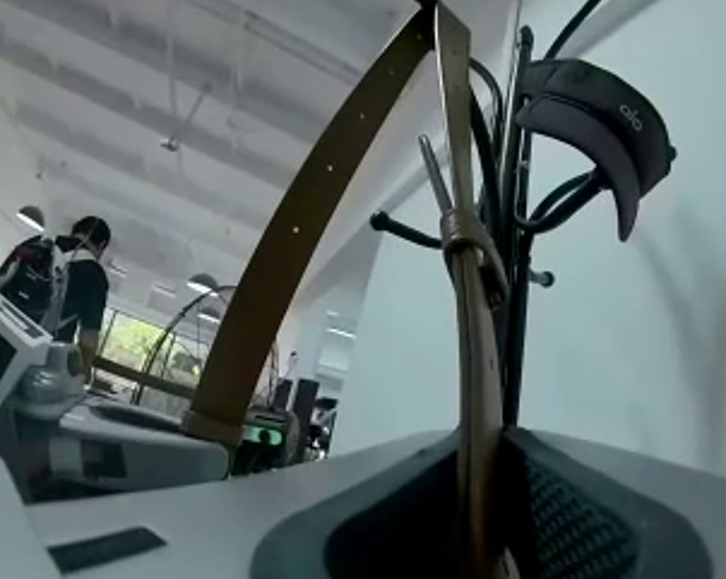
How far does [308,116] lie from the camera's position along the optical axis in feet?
11.68

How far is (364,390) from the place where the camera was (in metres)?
1.43

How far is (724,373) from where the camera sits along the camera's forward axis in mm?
276

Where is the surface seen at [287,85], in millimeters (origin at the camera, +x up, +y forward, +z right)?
(1841, 3161, -788)

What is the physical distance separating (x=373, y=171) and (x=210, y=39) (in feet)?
6.53

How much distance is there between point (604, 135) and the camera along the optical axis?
0.714 feet

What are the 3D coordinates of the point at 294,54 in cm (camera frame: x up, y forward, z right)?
(174.8, 252.3, -61.7)

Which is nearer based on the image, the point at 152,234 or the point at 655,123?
the point at 655,123

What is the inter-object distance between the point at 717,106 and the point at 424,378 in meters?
0.92

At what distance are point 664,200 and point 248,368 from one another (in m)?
0.58

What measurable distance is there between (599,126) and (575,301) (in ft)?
1.30

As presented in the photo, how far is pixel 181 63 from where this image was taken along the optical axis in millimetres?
3159

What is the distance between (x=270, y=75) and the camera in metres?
3.09

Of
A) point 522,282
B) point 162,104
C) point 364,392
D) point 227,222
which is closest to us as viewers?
point 522,282

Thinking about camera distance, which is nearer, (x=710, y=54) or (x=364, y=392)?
(x=710, y=54)

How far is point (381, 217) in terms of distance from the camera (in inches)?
14.89

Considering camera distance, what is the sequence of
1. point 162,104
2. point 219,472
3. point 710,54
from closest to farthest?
point 219,472 < point 710,54 < point 162,104

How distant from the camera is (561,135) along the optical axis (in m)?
0.23

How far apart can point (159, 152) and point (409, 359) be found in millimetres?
4590

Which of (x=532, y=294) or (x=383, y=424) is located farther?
(x=383, y=424)

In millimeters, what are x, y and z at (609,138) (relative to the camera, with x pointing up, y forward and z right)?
(117, 217, 183)

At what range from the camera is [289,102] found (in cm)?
341.2

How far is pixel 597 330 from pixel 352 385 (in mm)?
1225
